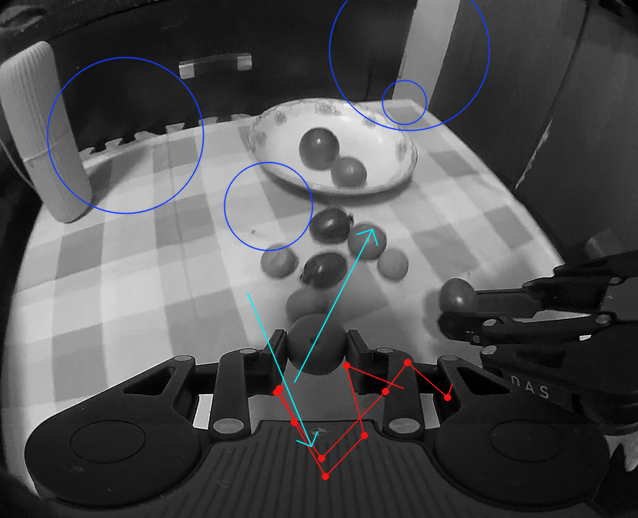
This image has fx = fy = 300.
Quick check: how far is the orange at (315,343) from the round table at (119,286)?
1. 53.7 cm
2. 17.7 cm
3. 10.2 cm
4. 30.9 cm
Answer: 2
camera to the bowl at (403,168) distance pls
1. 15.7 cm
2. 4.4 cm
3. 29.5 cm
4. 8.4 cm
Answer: 3
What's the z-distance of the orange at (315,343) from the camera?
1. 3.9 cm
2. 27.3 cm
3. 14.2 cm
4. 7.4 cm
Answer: 3
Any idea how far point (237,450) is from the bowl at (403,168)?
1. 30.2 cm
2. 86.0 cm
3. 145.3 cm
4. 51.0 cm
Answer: 1
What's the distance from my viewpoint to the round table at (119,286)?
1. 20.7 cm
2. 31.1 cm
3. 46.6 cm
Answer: 1
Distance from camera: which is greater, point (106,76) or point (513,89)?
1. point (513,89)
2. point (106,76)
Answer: 1
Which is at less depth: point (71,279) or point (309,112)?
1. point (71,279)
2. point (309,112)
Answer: 1
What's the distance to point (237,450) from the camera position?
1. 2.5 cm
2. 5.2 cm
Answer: 2
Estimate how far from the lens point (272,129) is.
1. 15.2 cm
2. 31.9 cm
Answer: 2
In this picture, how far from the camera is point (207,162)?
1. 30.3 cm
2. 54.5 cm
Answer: 1
